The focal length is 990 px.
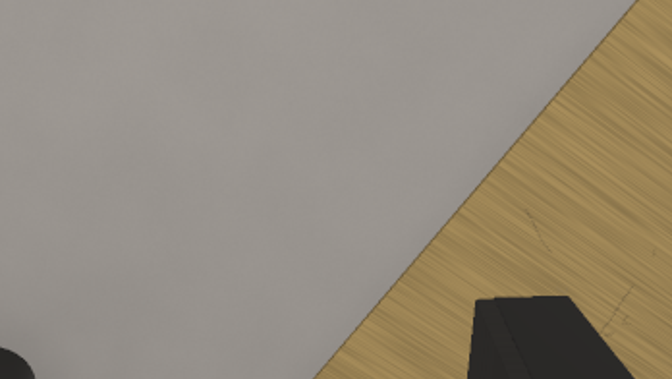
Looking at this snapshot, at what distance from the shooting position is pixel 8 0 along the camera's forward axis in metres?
0.204

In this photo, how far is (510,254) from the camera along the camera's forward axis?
240 millimetres

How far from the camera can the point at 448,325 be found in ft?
0.806

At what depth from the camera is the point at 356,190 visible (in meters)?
0.230

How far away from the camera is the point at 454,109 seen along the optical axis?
0.225 meters

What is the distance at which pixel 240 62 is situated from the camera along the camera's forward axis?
8.48 inches

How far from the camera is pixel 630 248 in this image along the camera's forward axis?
0.795ft
